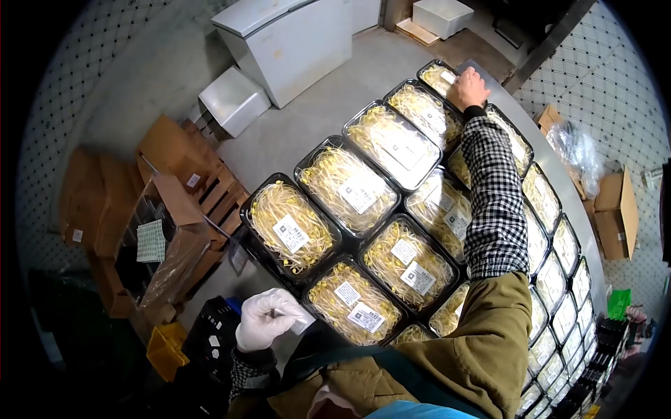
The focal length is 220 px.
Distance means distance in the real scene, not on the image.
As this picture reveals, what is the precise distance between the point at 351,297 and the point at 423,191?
240 millimetres

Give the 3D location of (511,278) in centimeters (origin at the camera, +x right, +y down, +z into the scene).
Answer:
(18.9, 7.5, 18.7)

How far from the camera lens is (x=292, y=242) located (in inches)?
14.48

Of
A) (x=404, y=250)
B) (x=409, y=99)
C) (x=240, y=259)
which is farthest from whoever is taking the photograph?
(x=240, y=259)

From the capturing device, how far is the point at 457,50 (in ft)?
5.404

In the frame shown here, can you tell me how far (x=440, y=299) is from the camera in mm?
363

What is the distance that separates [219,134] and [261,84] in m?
0.585

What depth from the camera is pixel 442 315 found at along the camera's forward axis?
0.356m

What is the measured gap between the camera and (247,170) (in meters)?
1.553

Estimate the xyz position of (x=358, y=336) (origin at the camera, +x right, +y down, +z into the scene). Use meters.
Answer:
(0.023, 0.237, 0.365)

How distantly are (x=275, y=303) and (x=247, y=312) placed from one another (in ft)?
0.159

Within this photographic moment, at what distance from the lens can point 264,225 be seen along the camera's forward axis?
1.241 ft

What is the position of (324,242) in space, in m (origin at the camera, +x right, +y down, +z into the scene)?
(-0.039, 0.054, 0.383)

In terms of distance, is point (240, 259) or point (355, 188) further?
point (240, 259)

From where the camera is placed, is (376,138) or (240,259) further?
(240,259)

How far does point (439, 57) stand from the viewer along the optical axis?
65.20 inches

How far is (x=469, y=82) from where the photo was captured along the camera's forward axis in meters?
0.345

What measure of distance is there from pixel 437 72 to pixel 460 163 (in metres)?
0.249

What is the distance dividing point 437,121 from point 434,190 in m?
0.154

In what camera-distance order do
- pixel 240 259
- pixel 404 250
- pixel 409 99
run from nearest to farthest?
pixel 404 250
pixel 409 99
pixel 240 259

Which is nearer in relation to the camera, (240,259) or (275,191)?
(275,191)

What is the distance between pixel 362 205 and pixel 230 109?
61.27 inches

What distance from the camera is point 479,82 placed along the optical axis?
355mm
